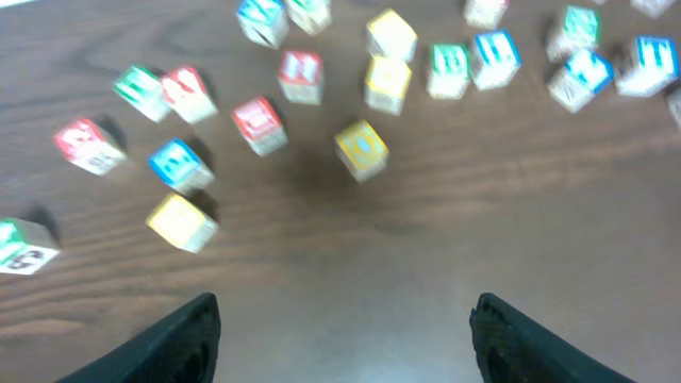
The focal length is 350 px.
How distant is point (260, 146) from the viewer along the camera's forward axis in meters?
0.291

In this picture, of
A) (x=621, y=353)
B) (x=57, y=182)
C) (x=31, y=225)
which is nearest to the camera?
(x=621, y=353)

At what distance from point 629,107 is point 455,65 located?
16.7 centimetres

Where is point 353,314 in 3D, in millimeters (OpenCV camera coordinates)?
(8, 93, 263)

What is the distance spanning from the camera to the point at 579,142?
0.300 m

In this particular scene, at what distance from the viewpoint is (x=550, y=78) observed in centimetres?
32.0

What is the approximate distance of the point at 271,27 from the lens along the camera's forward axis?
316 mm

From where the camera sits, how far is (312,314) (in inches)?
10.38

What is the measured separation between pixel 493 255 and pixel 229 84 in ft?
0.915

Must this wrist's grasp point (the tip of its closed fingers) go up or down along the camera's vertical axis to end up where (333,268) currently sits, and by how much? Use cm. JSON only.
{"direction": "down", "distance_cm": 2.7}

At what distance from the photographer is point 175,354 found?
0.248ft

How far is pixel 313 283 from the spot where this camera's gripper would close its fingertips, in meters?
0.180

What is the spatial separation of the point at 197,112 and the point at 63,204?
5.49 inches

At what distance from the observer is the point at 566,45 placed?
1.003 ft

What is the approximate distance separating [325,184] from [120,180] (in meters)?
0.180

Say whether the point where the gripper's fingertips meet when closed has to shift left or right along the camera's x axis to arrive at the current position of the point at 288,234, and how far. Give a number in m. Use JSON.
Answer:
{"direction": "left", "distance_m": 0.043}

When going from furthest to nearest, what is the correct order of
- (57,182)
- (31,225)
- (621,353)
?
(57,182) > (31,225) > (621,353)

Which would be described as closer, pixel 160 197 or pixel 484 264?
pixel 484 264

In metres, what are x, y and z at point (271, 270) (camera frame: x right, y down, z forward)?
(-0.056, 0.063, 0.274)

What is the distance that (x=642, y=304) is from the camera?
25.9 centimetres

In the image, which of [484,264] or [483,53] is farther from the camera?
[483,53]

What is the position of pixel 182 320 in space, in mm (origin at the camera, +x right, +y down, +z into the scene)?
(-37, 29, 79)

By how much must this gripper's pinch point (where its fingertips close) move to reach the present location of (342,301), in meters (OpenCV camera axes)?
(0.000, 0.051, 0.171)

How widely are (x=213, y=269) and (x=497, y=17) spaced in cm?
34.3

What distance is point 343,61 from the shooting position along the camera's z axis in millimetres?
332

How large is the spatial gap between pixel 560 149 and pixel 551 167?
2.0cm

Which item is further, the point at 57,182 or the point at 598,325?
the point at 57,182
